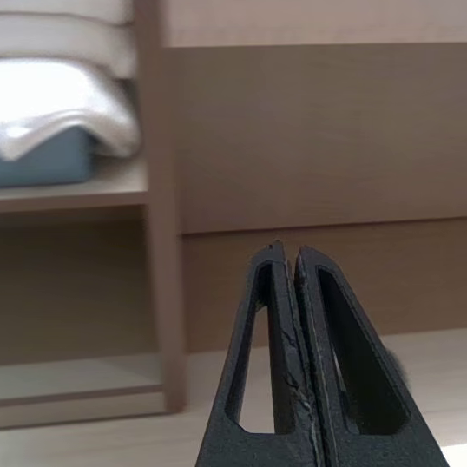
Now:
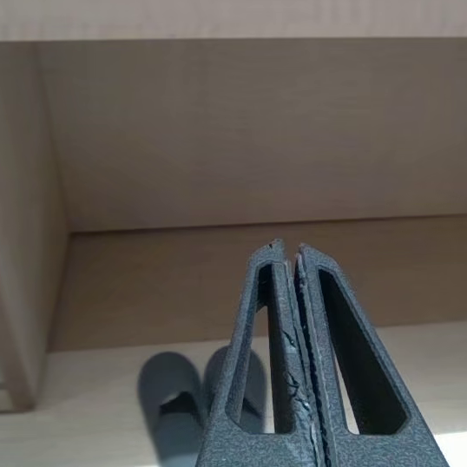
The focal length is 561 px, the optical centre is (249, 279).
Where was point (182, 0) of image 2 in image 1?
[419, 7]
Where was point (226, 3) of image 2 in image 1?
[458, 9]
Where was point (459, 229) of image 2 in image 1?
out of view
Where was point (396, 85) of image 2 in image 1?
out of view
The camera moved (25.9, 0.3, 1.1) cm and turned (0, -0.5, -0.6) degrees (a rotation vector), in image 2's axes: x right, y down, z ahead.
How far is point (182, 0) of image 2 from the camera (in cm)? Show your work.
Match in image 1: (419, 7)
Lens distortion: small
Without the rotation = (419, 7) rotated by (0, 0.5, 0.6) degrees = (427, 8)
Disparity in x = 427 - 182 = 245 px
Pixels from centre = 427 - 249 = 178 px
Depth = (focal length * move right - pixels from centre * move ahead) / disparity = (561 * 25.9 - 178 * 1.1) / 245 = (14529.9 - 195.8) / 245 = 14334.1 / 245 = 58.5 cm
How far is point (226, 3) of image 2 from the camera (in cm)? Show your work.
Match in image 1: (458, 9)
Lens distortion: small
Without the rotation = (458, 9) rotated by (0, 0.5, 0.6) degrees = (466, 10)
Disparity in x = 466 - 226 = 240 px
Pixels from centre = 466 - 249 = 217 px
Depth = (focal length * move right - pixels from centre * move ahead) / disparity = (561 * 25.9 - 217 * 1.1) / 240 = (14529.9 - 238.7) / 240 = 14291.2 / 240 = 59.5 cm
